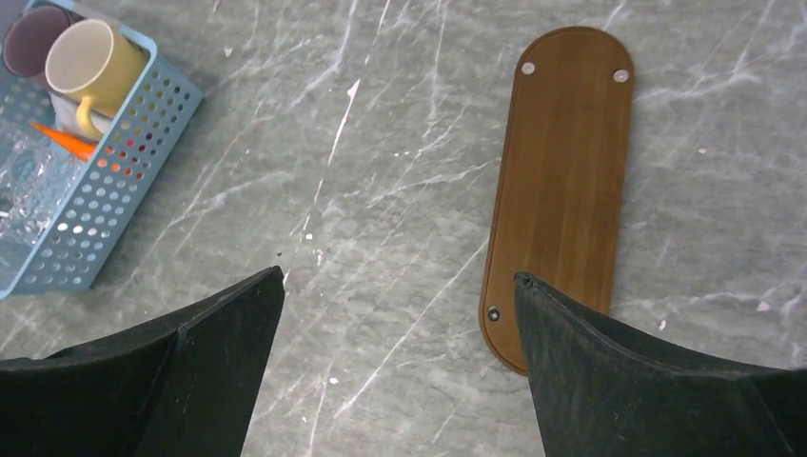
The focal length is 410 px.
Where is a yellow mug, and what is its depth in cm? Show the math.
Position in the image: (96, 62)
Edges: (49, 49), (125, 97)
Apparent size = √((125 − 49)² + (97 − 49)²) = 90 px
Real size ≈ 8.9 cm
Distance = focal length × real size / apparent size = 410 × 8.9 / 90 = 40.5 cm
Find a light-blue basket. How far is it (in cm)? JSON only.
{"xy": [71, 249], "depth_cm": 42.7}
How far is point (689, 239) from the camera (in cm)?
34.3
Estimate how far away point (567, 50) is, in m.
0.37
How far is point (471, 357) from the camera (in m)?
0.36
